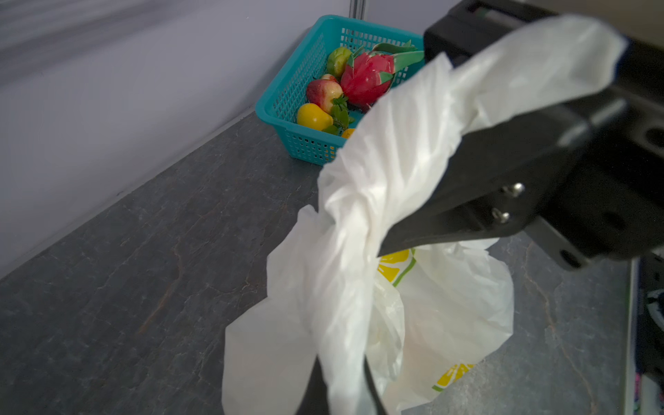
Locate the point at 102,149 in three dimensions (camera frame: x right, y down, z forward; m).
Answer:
(-0.353, -0.077, 0.352)

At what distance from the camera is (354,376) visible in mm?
66

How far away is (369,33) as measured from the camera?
1.688 ft

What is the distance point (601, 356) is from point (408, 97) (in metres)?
0.474

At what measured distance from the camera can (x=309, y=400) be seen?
6.1cm

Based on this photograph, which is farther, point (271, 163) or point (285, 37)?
point (285, 37)

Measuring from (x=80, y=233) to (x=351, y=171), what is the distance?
479 mm

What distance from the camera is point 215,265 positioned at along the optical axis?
0.337 meters

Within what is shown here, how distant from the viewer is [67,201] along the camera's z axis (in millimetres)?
349

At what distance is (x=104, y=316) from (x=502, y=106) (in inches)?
17.37

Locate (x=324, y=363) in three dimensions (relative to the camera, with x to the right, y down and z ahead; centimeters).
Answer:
(-0.3, 4.3, 6.7)

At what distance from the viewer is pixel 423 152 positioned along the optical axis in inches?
2.20

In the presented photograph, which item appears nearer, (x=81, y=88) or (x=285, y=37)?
(x=81, y=88)

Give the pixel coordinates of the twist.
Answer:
[338, 215]

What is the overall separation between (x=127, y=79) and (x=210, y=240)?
0.806 ft

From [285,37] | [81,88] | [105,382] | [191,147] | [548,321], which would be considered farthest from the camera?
[285,37]

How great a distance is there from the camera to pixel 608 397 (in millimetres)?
290

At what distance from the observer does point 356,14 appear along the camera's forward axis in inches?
25.33
